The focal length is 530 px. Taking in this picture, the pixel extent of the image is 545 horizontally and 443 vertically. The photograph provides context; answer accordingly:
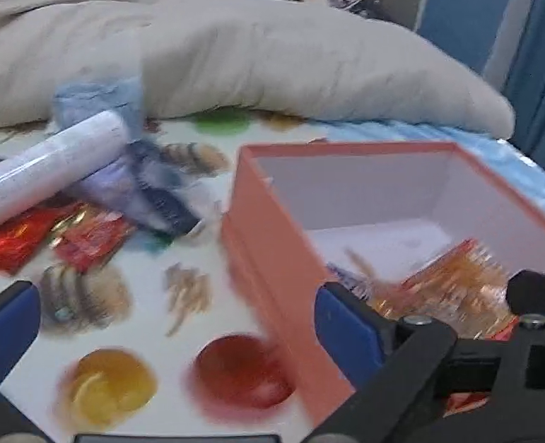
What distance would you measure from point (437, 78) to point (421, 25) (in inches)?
44.85

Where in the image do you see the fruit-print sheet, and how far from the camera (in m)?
[109,381], 0.395 m

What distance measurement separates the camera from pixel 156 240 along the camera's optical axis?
553 millimetres

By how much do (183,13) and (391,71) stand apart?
1.254 ft

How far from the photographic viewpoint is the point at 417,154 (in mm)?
629

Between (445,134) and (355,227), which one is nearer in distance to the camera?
(355,227)

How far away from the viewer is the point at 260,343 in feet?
1.539

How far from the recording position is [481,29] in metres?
1.693

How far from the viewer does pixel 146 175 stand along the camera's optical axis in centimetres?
56.4

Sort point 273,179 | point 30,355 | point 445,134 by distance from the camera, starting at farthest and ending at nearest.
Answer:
1. point 445,134
2. point 273,179
3. point 30,355

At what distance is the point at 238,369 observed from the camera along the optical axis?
1.439 feet

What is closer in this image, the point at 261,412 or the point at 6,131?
the point at 261,412

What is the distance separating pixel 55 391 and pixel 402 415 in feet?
1.200

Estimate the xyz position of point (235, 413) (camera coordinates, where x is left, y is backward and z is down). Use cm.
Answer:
(2.5, -40.0, 15.2)

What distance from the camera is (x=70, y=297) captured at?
17.86 inches

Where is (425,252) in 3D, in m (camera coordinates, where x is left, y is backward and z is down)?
(-0.192, -0.642, 0.041)

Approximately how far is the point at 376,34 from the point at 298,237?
768mm

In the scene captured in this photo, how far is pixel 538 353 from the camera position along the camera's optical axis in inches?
3.52
